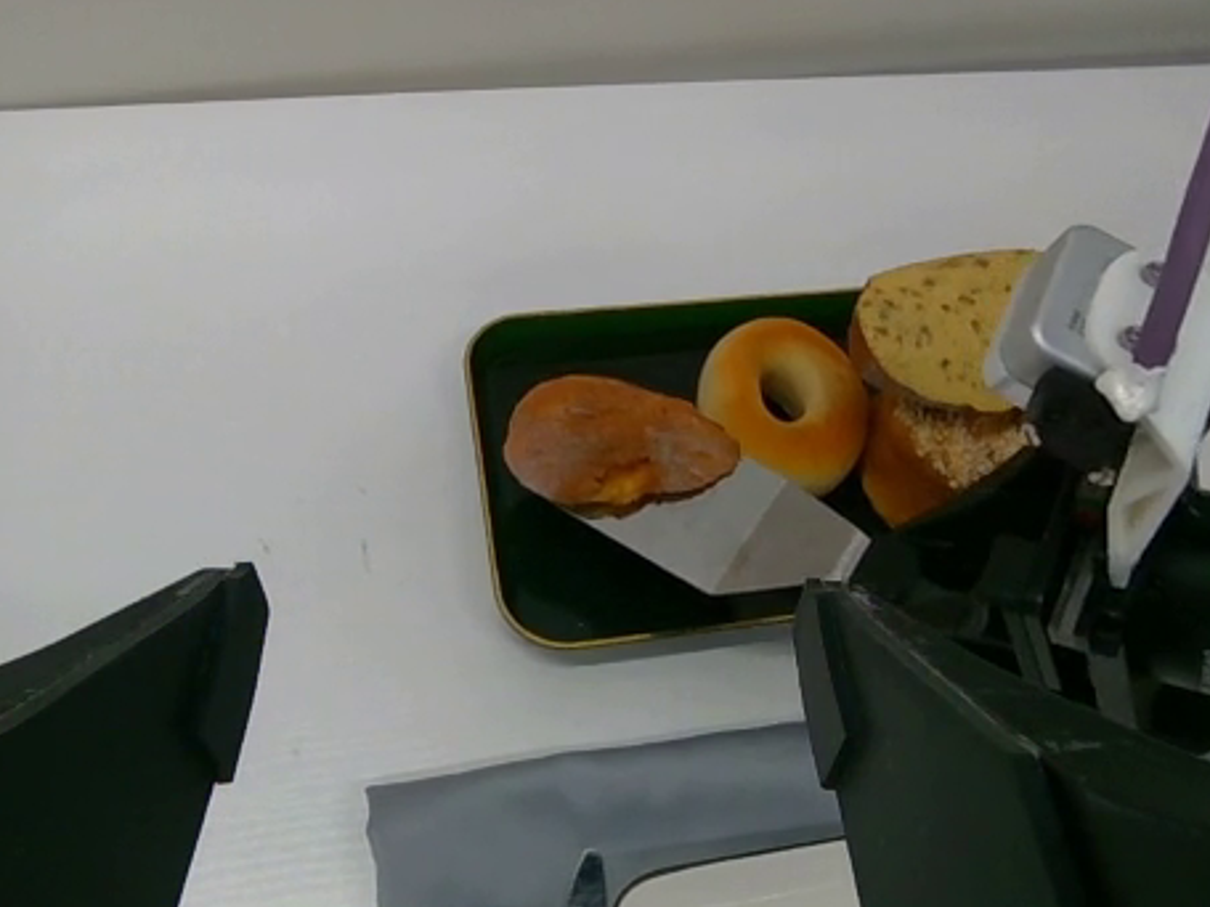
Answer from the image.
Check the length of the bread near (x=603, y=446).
0.087 metres.
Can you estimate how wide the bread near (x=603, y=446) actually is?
0.056 metres.
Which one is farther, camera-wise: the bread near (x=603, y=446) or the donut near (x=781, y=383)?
The donut.
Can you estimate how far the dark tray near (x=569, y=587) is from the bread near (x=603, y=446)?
0.083 metres.
